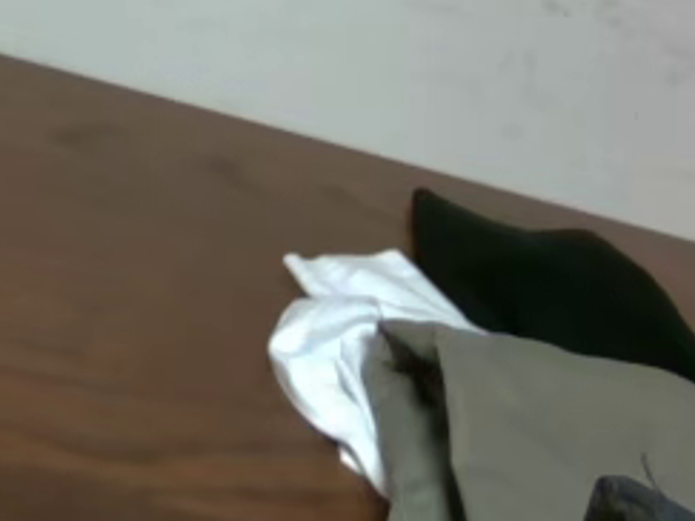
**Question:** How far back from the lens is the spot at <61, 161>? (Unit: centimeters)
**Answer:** It's about 48.9 centimeters away.

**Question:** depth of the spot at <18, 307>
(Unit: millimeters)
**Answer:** Close to 376 millimeters.

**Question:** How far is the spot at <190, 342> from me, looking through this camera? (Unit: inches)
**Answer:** Roughly 16.0 inches from the viewpoint.

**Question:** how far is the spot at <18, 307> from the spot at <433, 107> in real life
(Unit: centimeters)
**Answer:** They're about 35.7 centimeters apart.

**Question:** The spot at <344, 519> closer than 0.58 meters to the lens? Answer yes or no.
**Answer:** Yes

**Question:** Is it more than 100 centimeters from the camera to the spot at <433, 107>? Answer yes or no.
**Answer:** No

